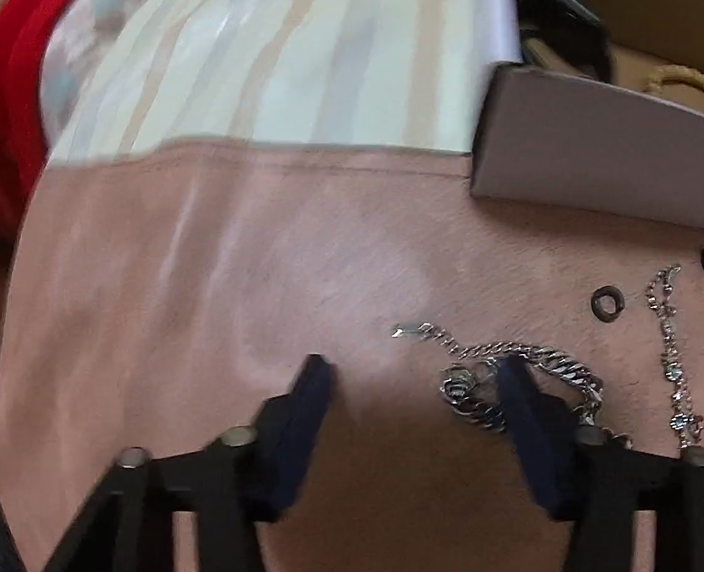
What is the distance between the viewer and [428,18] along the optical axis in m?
0.162

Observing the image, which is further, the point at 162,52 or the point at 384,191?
the point at 162,52

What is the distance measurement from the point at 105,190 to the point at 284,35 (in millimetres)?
126

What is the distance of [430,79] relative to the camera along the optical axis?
152 millimetres

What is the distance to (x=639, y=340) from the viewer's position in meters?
0.112

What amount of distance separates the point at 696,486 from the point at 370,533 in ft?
0.339

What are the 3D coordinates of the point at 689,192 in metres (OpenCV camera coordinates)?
(0.118, -0.032, 0.092)

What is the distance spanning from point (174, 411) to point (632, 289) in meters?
0.184

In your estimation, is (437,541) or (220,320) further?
(220,320)

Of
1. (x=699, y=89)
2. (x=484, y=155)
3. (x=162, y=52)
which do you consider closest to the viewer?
(x=484, y=155)

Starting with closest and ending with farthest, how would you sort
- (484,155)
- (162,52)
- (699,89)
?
(484,155), (699,89), (162,52)

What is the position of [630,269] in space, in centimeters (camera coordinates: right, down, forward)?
(10.7, -0.5, 11.9)

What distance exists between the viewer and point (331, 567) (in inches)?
4.42

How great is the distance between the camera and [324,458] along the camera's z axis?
0.403ft

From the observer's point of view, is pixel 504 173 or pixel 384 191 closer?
pixel 504 173

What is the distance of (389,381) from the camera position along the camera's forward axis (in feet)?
0.412

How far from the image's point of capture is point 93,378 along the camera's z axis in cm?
14.3

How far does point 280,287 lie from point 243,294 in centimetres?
1.5

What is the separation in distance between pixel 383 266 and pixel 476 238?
0.116ft

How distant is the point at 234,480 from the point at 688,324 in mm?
165

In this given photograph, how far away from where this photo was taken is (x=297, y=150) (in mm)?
152

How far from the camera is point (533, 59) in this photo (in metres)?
0.144

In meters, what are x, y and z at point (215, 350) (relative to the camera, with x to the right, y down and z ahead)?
(-0.052, 0.024, 0.137)
